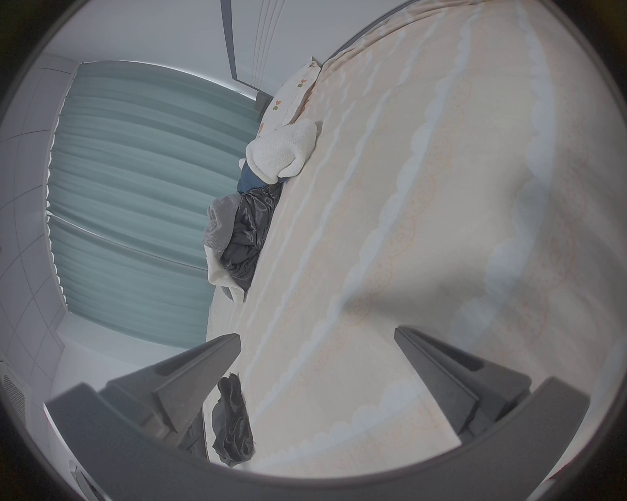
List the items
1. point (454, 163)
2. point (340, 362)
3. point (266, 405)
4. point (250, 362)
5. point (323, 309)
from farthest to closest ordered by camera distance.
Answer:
point (250, 362), point (266, 405), point (323, 309), point (340, 362), point (454, 163)

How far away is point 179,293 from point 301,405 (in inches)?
86.65

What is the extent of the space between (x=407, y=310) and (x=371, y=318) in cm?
2.6

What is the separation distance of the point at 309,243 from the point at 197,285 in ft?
6.720

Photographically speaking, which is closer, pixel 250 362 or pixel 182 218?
pixel 250 362

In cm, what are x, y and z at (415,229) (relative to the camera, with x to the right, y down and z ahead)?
(6.1, -1.3, 9.2)

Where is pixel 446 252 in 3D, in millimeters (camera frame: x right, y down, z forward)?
(68, 1, 73)

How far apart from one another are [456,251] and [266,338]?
9.66 inches

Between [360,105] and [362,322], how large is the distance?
0.859 ft

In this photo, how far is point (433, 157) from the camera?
0.287 ft

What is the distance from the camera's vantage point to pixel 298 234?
0.749 feet

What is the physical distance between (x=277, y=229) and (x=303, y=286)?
0.542ft

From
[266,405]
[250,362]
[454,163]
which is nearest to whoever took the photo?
[454,163]

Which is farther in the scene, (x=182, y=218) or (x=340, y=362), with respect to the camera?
(x=182, y=218)

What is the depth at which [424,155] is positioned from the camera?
9.4 centimetres

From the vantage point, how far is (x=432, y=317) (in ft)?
0.232

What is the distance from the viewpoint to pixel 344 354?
110mm

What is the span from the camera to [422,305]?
0.254 feet

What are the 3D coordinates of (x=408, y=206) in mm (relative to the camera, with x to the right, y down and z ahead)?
(61, -29, 99)

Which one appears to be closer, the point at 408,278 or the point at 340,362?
the point at 408,278

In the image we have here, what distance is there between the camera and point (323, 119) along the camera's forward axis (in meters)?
0.286

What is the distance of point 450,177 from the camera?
0.250 feet

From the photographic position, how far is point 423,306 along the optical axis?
77 millimetres
